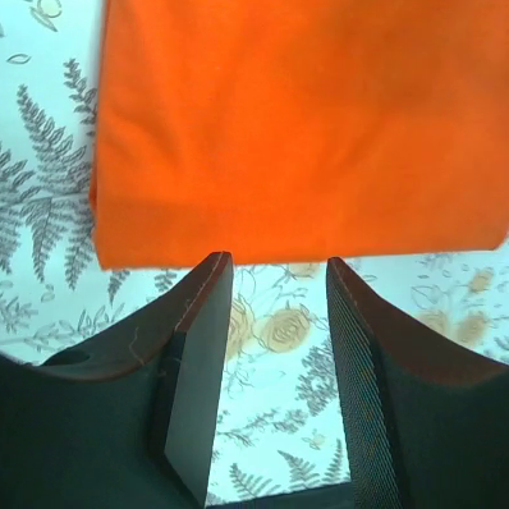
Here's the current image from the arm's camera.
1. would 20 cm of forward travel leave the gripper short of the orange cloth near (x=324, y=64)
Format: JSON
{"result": false}
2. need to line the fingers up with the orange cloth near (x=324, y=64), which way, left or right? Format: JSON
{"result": "right"}
